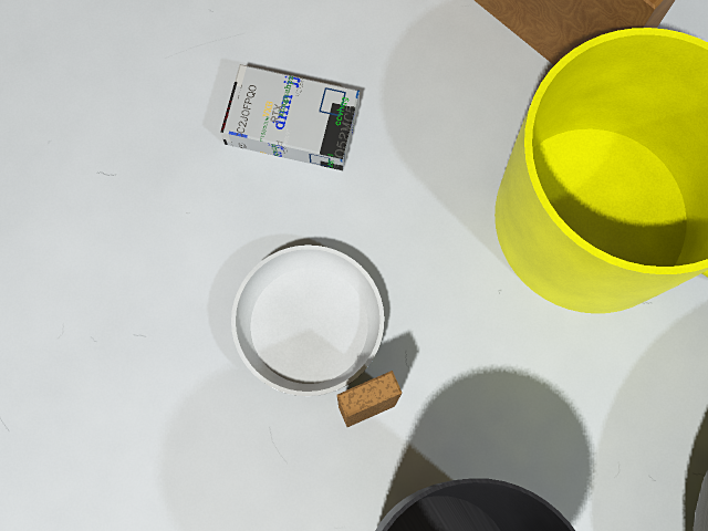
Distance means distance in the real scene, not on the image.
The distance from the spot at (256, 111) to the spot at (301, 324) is 93 millimeters.
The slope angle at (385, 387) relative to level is 0°.
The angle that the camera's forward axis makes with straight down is 13°.
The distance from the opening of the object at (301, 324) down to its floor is 14 millimeters.
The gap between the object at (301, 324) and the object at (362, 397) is 5 millimeters.
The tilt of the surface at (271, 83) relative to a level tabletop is 0°.
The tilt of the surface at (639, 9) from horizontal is 90°.
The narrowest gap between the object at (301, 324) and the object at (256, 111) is 40 millimeters.
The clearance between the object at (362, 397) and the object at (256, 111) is 96 millimeters.
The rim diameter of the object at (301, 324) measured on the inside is 58 millimeters.
